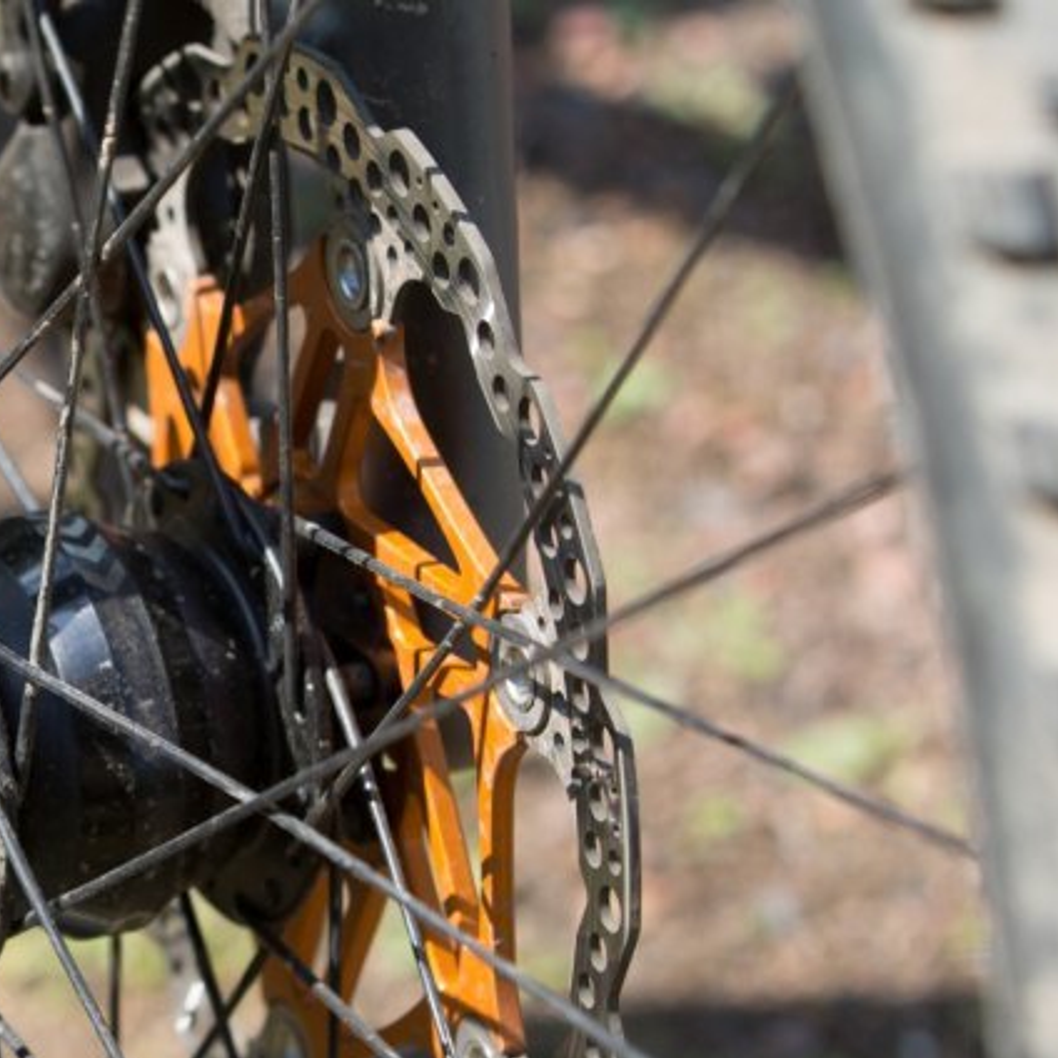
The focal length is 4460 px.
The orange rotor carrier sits 65 cm from the camera.
